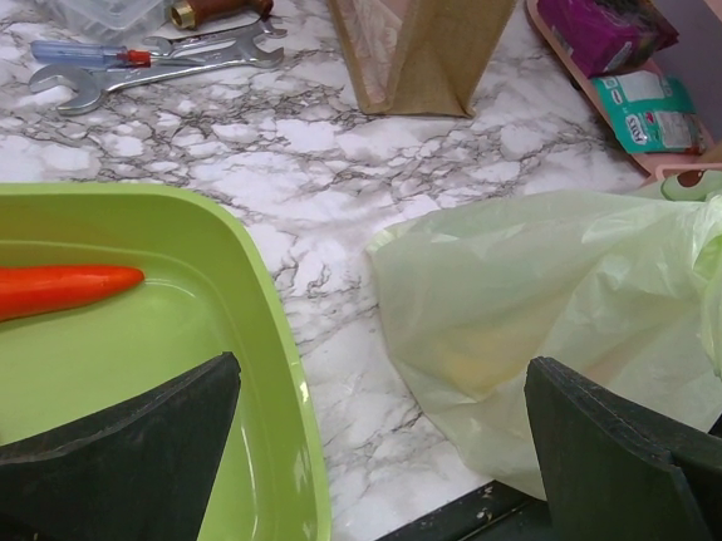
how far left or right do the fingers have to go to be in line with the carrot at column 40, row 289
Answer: Left: 0.227 metres
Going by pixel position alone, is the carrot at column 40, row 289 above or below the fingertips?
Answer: Above
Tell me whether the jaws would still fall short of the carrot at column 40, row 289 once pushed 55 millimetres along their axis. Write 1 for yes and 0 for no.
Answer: 1
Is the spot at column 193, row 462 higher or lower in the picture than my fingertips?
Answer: Lower
